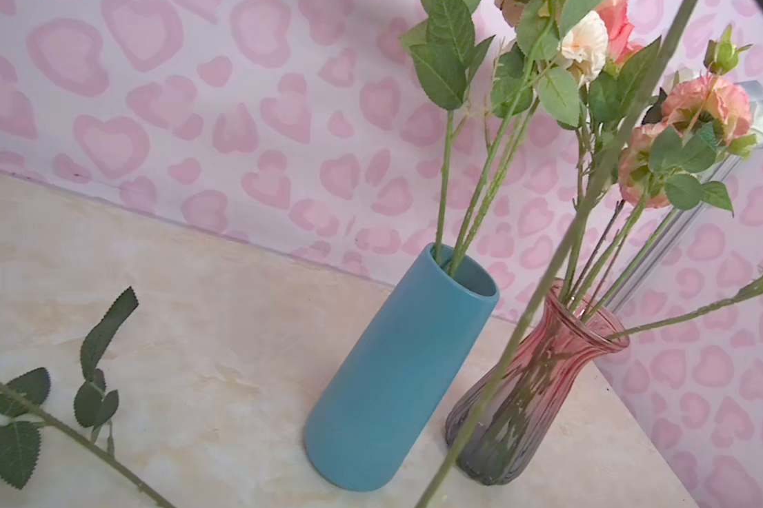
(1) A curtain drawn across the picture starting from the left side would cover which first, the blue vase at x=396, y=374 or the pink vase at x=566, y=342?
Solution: the blue vase
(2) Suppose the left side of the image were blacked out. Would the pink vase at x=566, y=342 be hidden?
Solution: no
